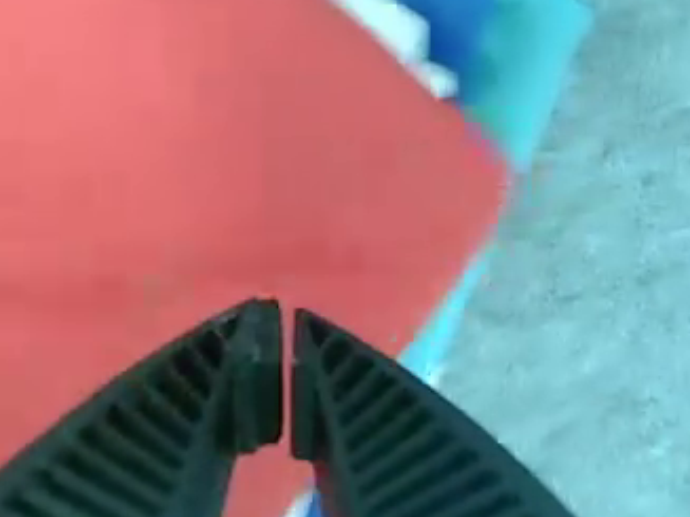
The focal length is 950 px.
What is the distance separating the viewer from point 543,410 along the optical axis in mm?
270

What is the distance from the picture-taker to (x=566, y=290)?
26.4cm

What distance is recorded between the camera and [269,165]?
17.9 cm

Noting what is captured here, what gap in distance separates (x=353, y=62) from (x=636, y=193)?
0.389 feet

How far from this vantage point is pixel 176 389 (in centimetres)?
11.4

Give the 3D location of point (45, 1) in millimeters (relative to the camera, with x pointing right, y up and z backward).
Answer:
(-53, 45, -164)

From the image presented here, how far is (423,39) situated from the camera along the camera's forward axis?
0.20m

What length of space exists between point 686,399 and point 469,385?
71mm

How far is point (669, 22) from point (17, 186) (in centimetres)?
17.9

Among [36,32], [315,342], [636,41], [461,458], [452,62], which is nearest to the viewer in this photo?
[461,458]

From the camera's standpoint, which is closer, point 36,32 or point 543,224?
point 36,32

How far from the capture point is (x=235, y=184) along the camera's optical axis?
7.02 inches

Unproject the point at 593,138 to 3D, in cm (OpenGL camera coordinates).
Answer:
(6.8, 3.3, -25.7)

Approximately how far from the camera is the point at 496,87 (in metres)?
0.20

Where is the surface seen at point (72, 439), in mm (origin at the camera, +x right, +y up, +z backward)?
(-28, -19, -102)

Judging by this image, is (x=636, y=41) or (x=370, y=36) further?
(x=636, y=41)

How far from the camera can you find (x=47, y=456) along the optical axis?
99 mm

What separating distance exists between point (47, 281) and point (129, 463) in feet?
0.26

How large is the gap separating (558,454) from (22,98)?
0.18 m

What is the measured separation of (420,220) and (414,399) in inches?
3.09

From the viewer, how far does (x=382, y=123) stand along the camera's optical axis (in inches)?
7.16

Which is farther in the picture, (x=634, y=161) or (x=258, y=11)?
(x=634, y=161)

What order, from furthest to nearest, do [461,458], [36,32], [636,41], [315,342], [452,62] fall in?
[636,41]
[452,62]
[36,32]
[315,342]
[461,458]
